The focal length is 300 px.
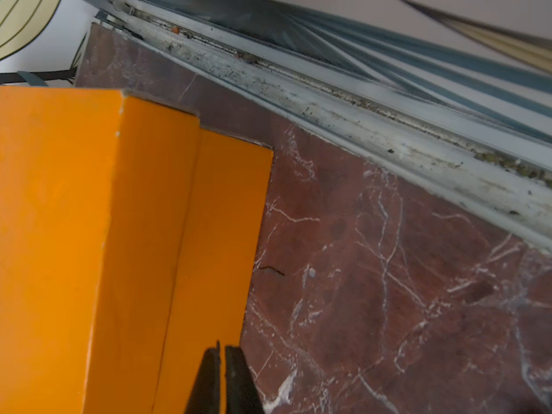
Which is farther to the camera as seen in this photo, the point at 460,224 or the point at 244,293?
the point at 244,293

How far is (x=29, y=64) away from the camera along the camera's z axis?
29.2cm

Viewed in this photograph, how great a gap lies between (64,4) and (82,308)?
351 millimetres

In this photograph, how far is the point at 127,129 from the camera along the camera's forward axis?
10.0cm

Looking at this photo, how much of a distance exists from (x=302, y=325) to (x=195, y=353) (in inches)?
2.60

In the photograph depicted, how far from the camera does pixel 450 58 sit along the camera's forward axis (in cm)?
13.0

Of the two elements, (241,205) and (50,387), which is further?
(241,205)

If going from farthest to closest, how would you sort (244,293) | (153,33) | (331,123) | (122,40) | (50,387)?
(153,33)
(122,40)
(331,123)
(244,293)
(50,387)

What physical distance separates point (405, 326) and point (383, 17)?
0.14 m

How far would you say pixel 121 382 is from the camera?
124mm

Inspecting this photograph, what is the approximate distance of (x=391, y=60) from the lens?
165 millimetres

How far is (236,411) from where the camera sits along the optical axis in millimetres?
70

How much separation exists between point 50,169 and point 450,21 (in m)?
0.16

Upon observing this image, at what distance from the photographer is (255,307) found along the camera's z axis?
8.15 inches

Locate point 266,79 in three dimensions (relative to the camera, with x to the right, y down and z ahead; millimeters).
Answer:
(-10, -101, 253)

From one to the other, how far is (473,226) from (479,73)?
0.06m

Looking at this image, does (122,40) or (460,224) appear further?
(122,40)

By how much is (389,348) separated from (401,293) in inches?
1.10

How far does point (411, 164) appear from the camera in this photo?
209 mm

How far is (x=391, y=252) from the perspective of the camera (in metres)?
0.17

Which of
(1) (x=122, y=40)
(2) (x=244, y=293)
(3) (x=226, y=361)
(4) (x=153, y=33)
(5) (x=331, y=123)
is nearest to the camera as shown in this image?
(3) (x=226, y=361)

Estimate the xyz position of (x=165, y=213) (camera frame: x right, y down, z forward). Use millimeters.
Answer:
(-49, 2, 124)

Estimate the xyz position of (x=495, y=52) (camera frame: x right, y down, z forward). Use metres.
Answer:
(0.069, -0.047, 0.110)
